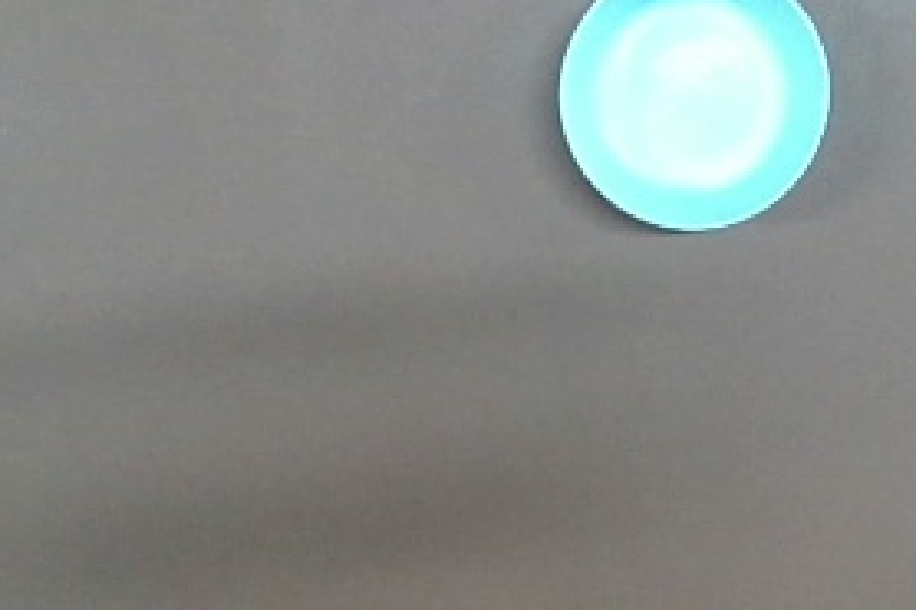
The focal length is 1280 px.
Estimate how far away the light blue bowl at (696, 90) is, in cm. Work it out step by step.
Real size ≈ 12.3 cm
Opposite edges: (561, 93), (828, 93)
Apparent size = 828 - 561 = 267 px
Distance = focal length · real size / apparent size = 1280 · 12.3 / 267 = 59.0 cm
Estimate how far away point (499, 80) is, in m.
0.609
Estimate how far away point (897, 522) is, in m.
0.645
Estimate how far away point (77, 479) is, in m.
0.660
